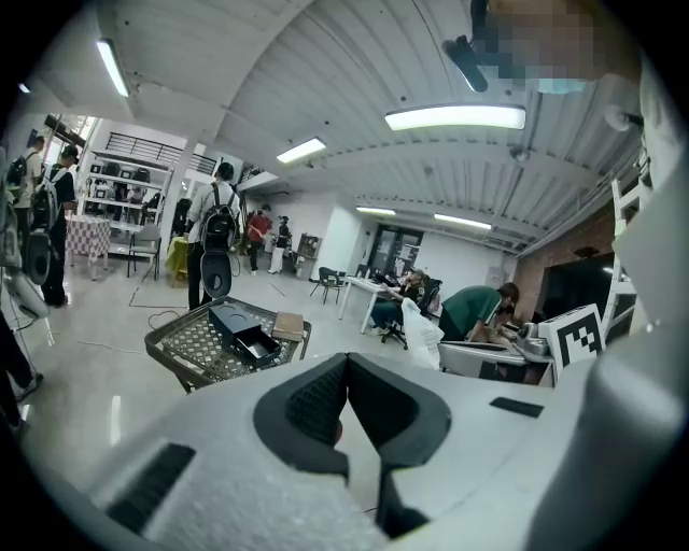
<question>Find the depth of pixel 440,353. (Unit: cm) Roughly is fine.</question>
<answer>roughly 17 cm</answer>
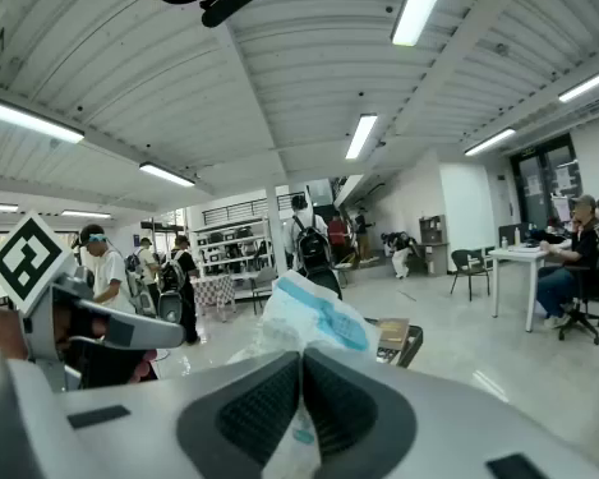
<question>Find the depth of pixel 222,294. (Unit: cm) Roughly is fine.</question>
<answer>roughly 315 cm</answer>
